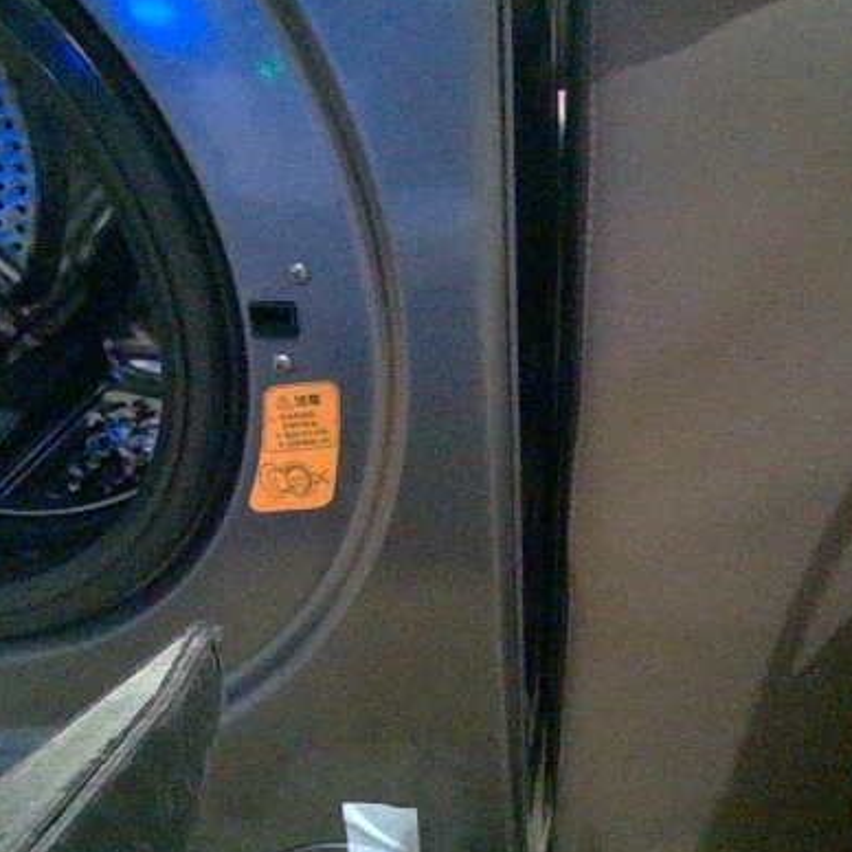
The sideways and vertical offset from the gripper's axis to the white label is 66 mm to the left and 353 mm down.
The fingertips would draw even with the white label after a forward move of 226 mm.
